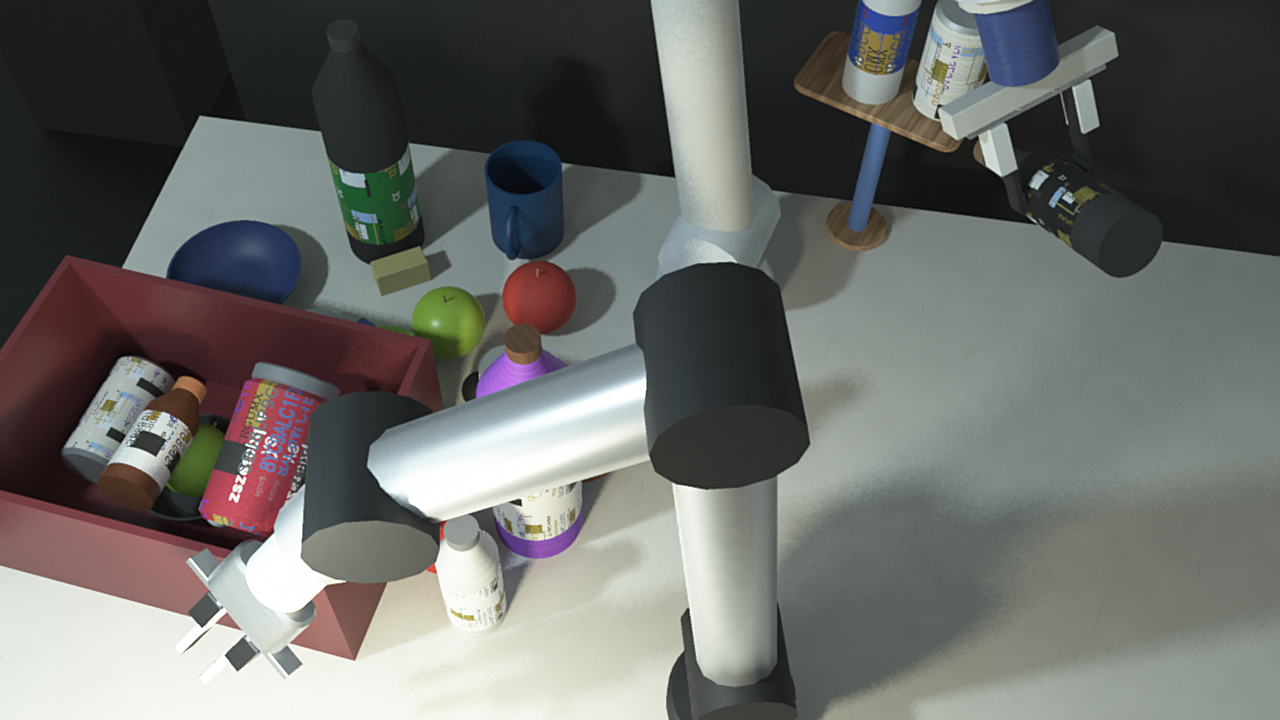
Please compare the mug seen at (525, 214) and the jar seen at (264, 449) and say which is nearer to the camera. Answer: The jar.
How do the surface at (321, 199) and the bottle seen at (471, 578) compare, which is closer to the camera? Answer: The bottle seen at (471, 578).
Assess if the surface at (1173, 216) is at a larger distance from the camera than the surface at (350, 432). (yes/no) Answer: Yes.
